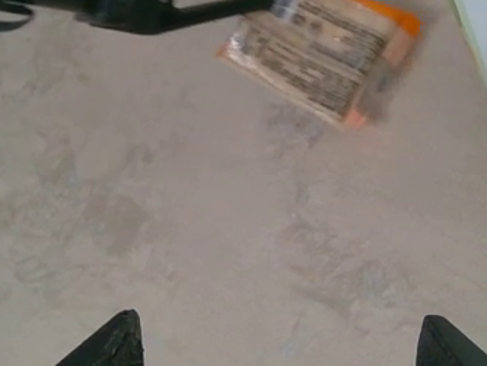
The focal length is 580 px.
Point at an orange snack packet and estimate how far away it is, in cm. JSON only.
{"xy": [333, 47], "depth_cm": 32.7}
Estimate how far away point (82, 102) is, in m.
0.506
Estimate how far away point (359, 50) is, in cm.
32.5
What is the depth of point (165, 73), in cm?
46.1
